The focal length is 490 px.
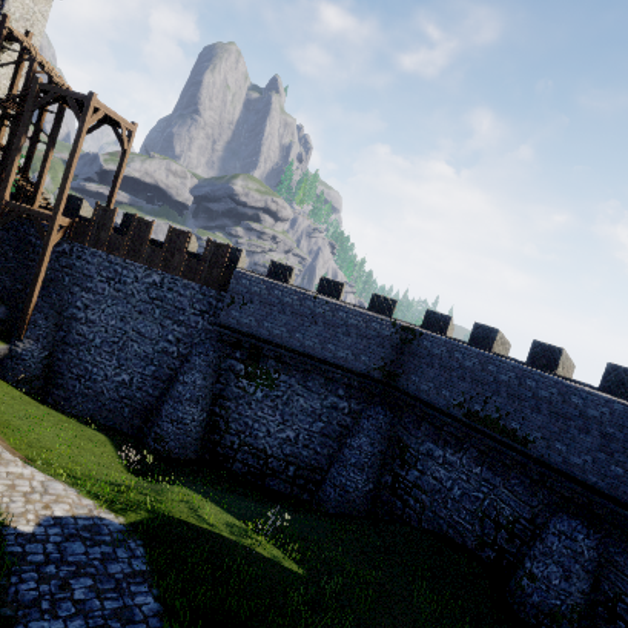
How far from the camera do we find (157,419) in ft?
72.5

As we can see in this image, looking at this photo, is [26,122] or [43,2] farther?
[43,2]

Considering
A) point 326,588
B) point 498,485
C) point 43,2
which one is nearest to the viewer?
point 326,588

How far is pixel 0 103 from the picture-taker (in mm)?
23307

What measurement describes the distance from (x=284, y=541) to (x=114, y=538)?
5291mm

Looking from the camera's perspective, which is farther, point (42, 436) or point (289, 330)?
point (289, 330)

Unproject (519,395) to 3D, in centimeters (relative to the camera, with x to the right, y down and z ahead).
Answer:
(684, 270, 1679)

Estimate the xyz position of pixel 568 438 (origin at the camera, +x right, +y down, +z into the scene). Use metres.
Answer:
(7.70, 3.76, 15.35)

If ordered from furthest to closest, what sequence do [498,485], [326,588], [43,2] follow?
[43,2] > [498,485] > [326,588]

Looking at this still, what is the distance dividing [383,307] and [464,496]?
1030 centimetres

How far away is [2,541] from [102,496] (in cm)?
343

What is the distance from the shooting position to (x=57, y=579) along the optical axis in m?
9.58

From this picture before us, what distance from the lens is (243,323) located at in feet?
72.5

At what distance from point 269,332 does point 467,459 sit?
9.53 meters

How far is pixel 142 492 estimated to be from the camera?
14.0 metres

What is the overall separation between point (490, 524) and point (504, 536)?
569 millimetres

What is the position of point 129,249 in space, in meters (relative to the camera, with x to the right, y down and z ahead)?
(-8.90, -3.11, 23.21)

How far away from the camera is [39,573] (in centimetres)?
957

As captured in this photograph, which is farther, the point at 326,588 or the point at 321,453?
the point at 321,453

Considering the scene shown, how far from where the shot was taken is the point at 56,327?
23666 mm

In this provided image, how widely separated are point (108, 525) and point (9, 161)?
19005 millimetres

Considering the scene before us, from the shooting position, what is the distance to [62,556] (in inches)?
403

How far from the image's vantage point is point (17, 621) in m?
8.41
